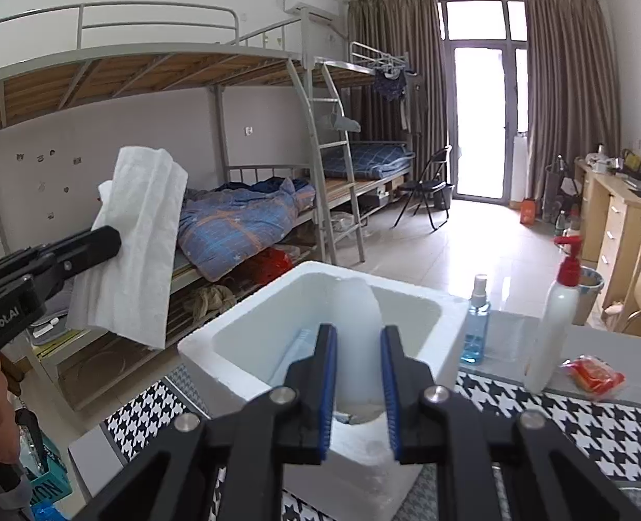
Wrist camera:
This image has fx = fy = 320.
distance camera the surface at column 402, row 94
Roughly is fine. Somewhere near 276 centimetres.
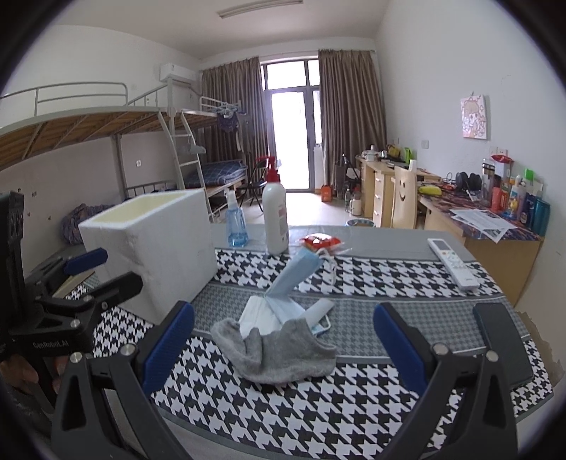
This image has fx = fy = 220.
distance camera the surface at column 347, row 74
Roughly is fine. Somewhere near 281 centimetres.
